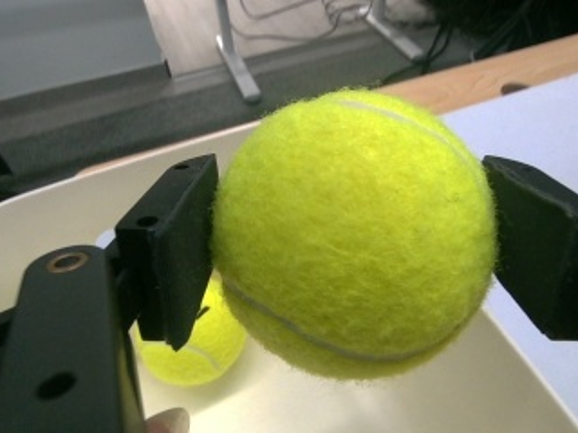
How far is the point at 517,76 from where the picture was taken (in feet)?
1.691

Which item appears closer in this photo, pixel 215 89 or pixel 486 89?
pixel 486 89

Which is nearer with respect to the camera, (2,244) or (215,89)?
(2,244)

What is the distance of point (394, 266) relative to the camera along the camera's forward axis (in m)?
0.065

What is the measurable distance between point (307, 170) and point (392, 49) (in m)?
1.978

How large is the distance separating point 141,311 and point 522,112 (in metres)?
0.485

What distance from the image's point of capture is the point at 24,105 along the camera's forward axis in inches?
59.83

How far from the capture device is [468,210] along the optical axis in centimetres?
6.9

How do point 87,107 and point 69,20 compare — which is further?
point 87,107

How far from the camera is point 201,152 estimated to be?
0.696ft

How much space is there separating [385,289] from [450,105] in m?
0.480

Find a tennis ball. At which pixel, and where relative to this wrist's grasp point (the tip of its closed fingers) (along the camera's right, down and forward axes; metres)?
[354,233], offset (-0.003, 0.007, -0.042)

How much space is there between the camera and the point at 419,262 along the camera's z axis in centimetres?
6.5

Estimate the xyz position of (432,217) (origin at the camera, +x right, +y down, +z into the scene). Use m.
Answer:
(0.024, 0.000, 0.065)

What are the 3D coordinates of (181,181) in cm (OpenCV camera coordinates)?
(-2.4, -0.8, 8.9)

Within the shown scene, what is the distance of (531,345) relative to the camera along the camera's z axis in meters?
0.268

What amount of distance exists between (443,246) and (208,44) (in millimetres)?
2027

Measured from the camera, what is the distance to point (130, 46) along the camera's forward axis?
151.7 centimetres
